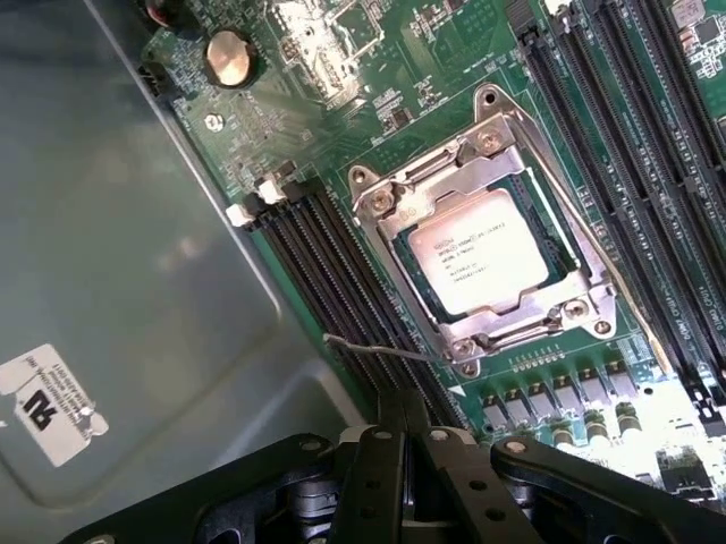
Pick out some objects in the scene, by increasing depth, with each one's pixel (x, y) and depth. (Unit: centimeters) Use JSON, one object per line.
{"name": "black memory slot", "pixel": [607, 20], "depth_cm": 13.0}
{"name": "black memory slot", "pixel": [573, 45], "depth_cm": 13.4}
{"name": "black memory slot", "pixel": [537, 52], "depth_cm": 13.8}
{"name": "metal CPU socket", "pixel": [479, 252], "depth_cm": 16.5}
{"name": "silver CPU processor", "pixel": [457, 248], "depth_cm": 16.7}
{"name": "green motherboard", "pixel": [285, 104], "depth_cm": 17.9}
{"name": "black memory slot", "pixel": [310, 238], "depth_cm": 19.6}

